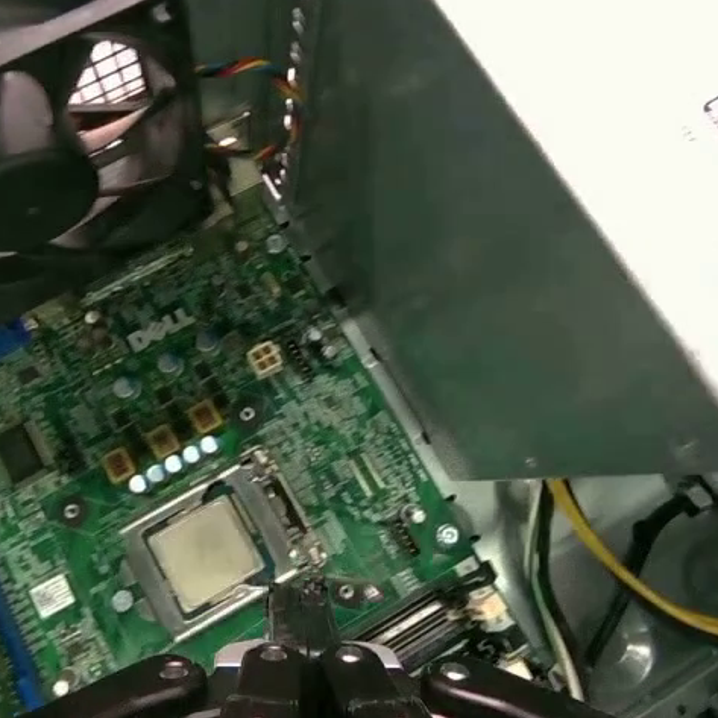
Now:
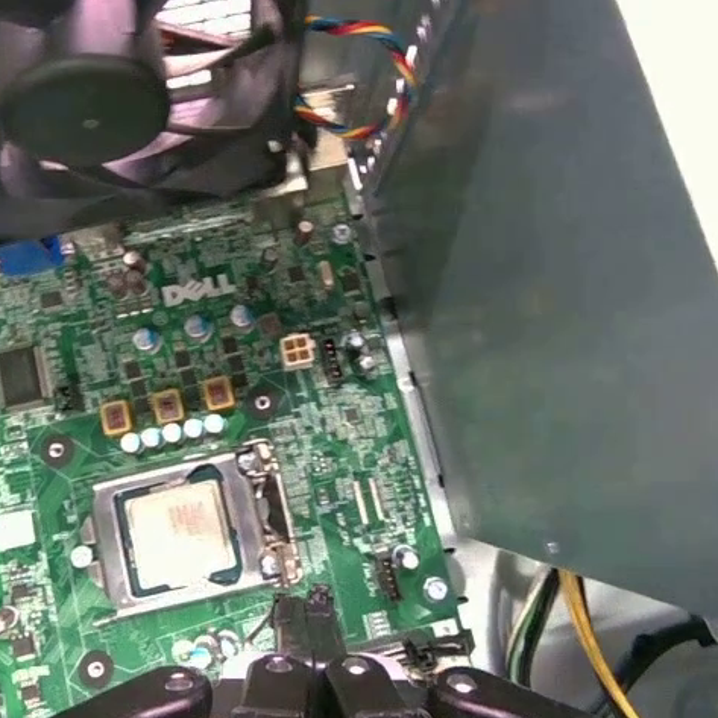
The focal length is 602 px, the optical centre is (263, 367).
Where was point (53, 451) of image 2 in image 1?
[69, 513]
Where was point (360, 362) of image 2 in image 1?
[324, 352]
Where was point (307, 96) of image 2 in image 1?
[211, 132]
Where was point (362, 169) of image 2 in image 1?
[277, 182]
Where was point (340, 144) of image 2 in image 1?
[252, 166]
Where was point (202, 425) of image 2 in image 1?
[199, 449]
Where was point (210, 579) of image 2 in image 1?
[247, 584]
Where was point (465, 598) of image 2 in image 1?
[476, 536]
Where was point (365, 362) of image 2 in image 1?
[328, 351]
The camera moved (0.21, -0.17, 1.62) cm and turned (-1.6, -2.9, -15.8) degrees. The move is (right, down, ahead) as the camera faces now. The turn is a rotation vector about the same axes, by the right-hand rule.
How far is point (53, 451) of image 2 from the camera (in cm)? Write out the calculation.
Match in image 1: (69, 513)
Lens distortion: small
With the camera's turn undone = (69, 513) rotated by (1.6, 2.9, 15.8) degrees = (73, 440)
Shift in x = 73 - 53 = 20 px
Pixels from centre = 73 - 263 = -190 px
Depth = (focal length · move right - pixels from centre · move ahead) / shift = (602 · 0.21 - (-190) · 1.62) / 20 = (126.42 - (-307.8)) / 20 = 434.22 / 20 = 21.7 cm
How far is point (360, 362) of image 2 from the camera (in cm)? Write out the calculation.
Match in image 1: (324, 352)
Lens distortion: small
With the camera's turn undone = (324, 352) rotated by (1.6, 2.9, 15.8) degrees = (359, 357)
Shift in y = 357 - 362 = -5 px, too small to triangulate
Depth by eye ≈ 21.0 cm
